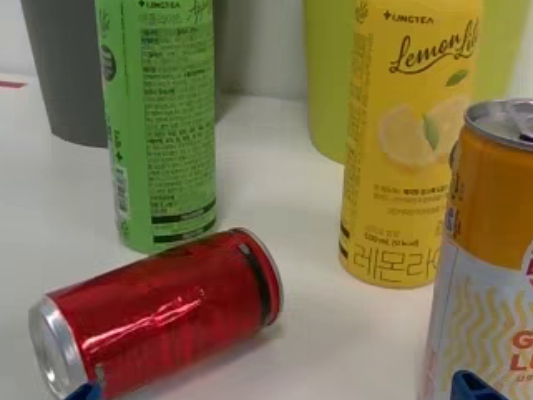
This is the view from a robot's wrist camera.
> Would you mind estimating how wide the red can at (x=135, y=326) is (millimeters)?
around 50 mm
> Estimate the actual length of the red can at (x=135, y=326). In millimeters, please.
around 109 mm
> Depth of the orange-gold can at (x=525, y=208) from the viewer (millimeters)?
around 212 mm
